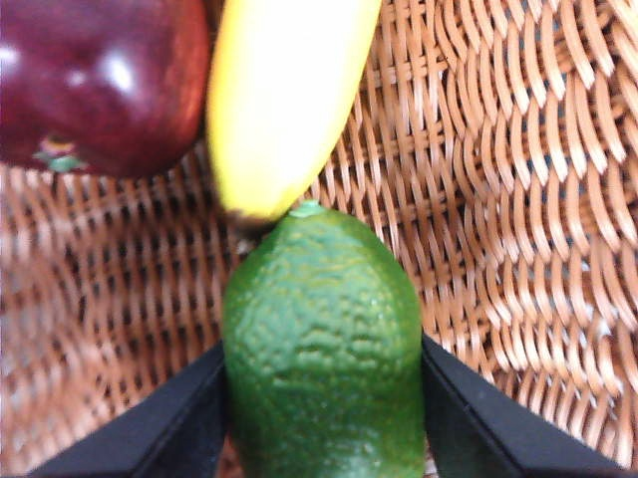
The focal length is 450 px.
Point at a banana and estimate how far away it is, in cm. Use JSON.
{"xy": [274, 101], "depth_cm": 11.2}
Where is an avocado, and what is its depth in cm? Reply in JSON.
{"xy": [325, 349], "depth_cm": 8.7}
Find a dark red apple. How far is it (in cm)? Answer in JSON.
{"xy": [101, 81], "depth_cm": 9.5}
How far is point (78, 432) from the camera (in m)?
0.14
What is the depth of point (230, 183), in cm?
11.5
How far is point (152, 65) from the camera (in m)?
0.10
